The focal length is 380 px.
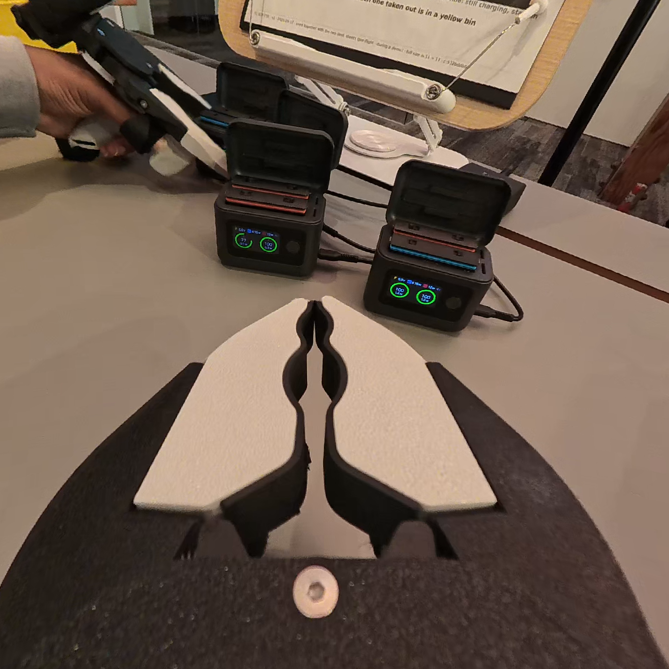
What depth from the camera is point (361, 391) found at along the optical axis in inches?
3.44

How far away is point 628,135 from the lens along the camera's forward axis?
123.64 inches

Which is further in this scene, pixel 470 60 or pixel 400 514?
pixel 470 60

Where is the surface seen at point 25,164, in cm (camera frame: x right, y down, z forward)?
(-29.4, -16.1, 34.1)

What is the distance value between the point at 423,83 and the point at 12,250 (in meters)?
0.343

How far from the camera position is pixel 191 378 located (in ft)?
0.293

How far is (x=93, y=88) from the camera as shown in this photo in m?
0.295

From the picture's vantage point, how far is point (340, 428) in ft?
0.257

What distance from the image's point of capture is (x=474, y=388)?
0.796 ft

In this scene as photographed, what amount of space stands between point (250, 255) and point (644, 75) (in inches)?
156.37

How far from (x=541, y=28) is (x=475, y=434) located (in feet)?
1.161

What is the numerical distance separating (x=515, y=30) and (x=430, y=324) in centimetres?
24.1

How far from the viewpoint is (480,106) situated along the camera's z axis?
320 mm

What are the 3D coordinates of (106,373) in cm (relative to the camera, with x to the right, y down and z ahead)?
(-12.8, 2.2, 20.6)

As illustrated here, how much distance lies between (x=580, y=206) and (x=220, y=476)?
533 millimetres

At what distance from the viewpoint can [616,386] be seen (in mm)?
264

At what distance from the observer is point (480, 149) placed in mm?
2618

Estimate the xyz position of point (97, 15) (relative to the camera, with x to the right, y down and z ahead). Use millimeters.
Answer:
(-190, -254, 288)

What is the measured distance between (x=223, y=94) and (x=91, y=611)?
436mm
